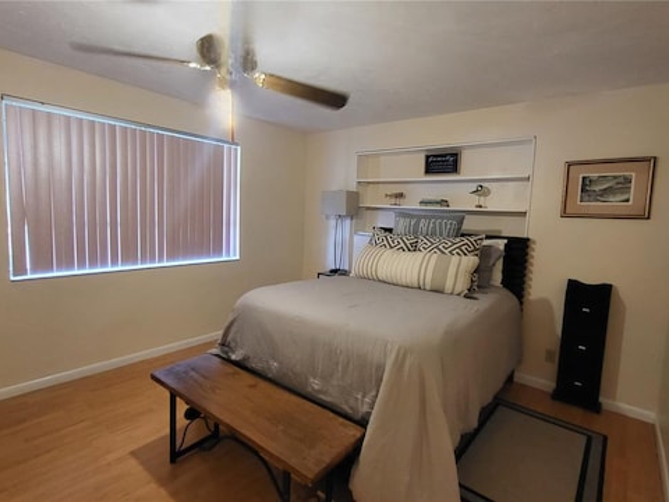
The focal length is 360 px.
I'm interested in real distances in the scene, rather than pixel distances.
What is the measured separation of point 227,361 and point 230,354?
0.11 meters

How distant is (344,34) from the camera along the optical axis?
6.12ft

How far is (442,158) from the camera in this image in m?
3.33

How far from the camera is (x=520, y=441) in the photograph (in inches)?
84.2

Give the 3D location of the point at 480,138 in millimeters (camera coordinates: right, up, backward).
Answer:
(1233, 949, -3076)

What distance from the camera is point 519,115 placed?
287 cm

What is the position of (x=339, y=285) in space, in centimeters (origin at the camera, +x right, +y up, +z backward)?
(4, -26, -271)

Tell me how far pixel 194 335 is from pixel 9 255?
155cm

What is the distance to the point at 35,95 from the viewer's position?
2378mm

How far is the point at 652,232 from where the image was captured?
2.40m

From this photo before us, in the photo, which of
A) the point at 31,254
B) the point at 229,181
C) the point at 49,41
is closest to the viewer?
the point at 49,41

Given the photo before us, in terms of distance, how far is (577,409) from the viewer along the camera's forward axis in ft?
8.34

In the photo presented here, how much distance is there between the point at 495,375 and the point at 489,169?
177 centimetres

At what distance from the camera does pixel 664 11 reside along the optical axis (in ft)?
5.17

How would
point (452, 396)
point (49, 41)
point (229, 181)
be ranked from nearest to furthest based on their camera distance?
point (452, 396) < point (49, 41) < point (229, 181)

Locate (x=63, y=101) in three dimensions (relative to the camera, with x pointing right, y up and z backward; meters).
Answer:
(-1.87, 1.03, -2.49)

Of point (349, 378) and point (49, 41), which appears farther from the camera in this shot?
point (49, 41)

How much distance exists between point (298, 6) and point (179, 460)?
2304mm

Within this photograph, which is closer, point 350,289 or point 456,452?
point 456,452

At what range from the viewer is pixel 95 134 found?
106 inches

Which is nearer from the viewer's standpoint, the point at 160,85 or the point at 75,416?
the point at 75,416

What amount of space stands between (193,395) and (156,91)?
2.42 meters

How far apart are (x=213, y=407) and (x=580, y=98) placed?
3092 millimetres
